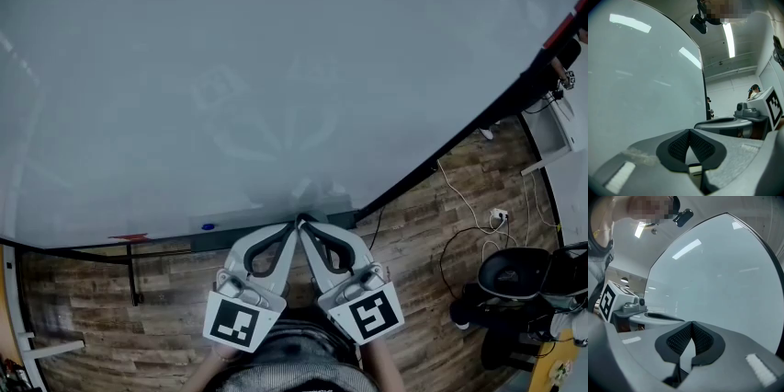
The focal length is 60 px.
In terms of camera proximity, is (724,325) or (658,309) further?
(658,309)

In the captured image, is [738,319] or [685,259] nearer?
[738,319]

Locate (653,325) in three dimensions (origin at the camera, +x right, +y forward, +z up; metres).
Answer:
(-0.057, 0.088, -0.055)

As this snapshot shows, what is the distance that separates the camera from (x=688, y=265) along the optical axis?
0.733 feet

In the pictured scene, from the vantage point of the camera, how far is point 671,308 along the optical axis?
248 millimetres

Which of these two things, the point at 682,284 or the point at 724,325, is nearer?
the point at 724,325

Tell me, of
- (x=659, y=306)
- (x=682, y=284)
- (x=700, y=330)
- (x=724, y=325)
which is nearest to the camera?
(x=700, y=330)

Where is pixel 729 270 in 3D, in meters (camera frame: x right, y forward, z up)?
(0.107, 0.115, 0.060)

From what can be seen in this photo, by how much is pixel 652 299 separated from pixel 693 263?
406mm

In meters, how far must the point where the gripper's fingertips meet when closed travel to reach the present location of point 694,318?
0.068

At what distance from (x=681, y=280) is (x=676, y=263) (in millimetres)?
119

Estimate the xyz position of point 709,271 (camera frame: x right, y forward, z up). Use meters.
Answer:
(0.069, 0.155, 0.068)

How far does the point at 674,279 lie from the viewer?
0.270 metres

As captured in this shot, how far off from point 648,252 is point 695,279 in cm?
245.0

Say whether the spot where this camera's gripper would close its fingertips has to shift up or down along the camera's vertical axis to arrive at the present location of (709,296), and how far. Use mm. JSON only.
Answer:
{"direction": "up", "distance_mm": 47}

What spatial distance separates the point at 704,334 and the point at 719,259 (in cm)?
18.5

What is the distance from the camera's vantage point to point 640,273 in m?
1.975

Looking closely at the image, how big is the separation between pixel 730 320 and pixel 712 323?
45mm

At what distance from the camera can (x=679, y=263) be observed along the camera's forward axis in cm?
26.7

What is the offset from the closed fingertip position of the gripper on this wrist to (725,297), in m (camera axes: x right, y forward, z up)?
(0.088, 0.010, 0.045)

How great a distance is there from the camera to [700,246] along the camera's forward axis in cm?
19.6

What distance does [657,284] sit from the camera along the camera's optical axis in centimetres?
40.9

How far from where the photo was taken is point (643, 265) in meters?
2.028

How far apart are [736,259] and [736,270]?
3.2cm

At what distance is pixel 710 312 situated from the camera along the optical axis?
136 mm

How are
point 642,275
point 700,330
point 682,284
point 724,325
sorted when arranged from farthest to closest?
point 642,275 → point 682,284 → point 724,325 → point 700,330

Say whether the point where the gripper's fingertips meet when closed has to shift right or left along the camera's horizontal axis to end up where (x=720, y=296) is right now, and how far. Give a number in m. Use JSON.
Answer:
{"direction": "right", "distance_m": 0.080}
